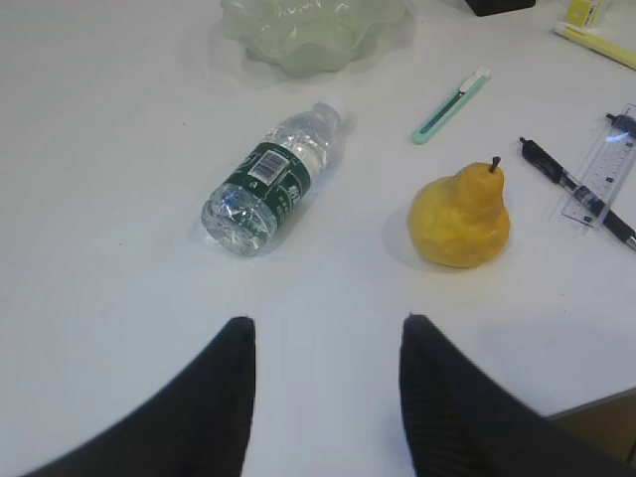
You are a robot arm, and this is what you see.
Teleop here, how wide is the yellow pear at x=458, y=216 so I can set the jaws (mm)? 70 millimeters.
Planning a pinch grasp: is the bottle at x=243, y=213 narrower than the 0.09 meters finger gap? Yes.
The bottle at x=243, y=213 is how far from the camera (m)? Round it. 0.38 meters.
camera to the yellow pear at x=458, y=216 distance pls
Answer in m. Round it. 0.35 meters.
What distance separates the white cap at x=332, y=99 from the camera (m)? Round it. 0.47 meters.
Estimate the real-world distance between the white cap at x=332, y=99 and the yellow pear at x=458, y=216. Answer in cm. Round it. 19 centimeters.
